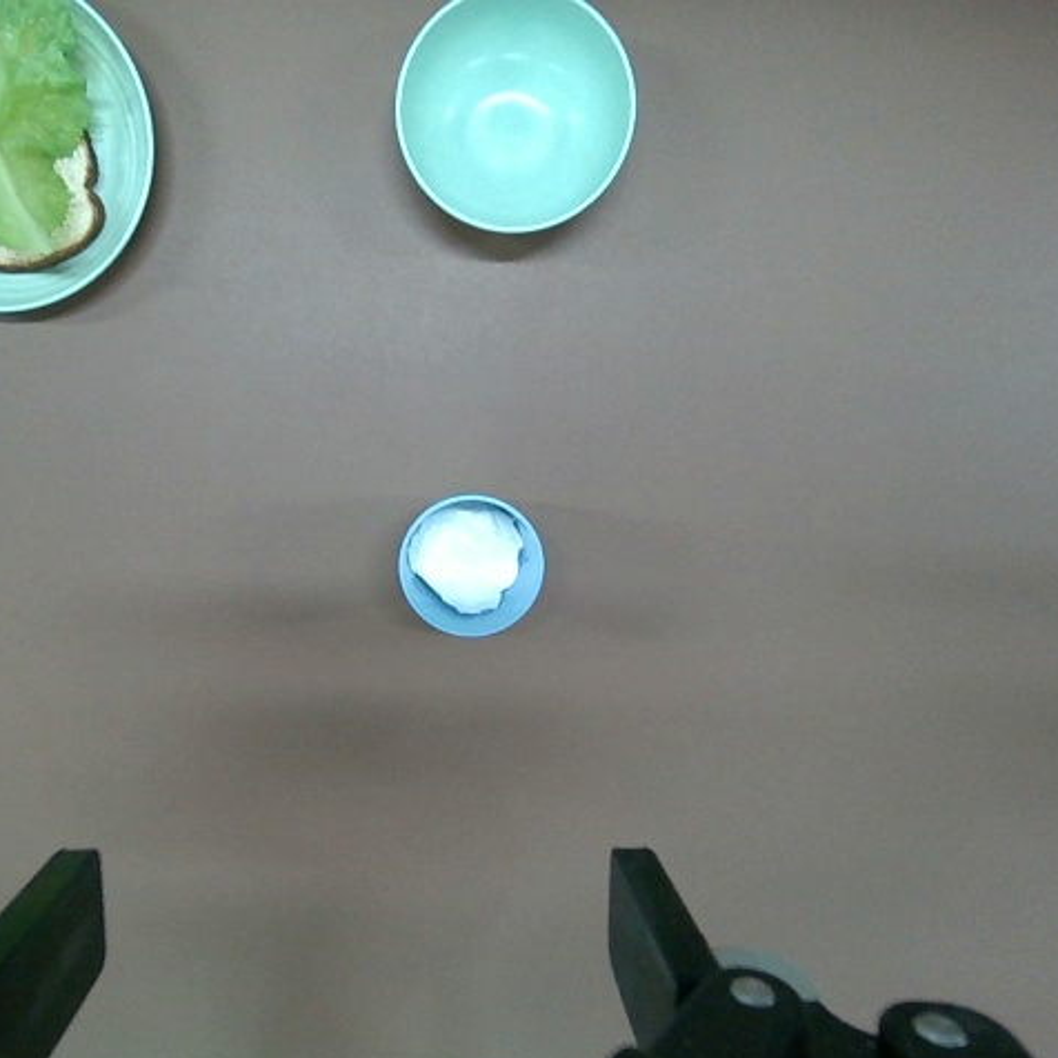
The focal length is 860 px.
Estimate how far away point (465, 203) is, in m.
0.518
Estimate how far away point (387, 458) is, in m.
0.566
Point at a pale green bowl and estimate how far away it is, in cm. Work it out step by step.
Pixel: (518, 101)
Opposite edges: (396, 116), (634, 116)
Size in the image = 634 - 396 = 238 px
Real size ≈ 13.6 cm
Depth = focal length · real size / size in the image = 860 · 13.6 / 238 = 49.1 cm
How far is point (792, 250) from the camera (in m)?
0.546
